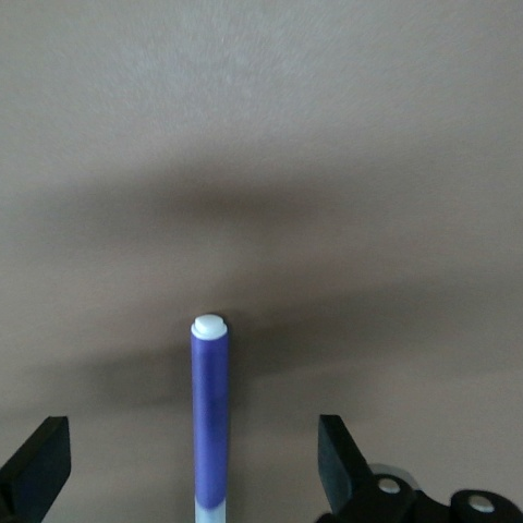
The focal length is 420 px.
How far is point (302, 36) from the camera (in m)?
0.137
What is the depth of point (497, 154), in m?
0.147
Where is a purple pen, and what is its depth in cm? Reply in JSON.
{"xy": [209, 329], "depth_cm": 16.7}
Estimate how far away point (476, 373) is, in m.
0.175
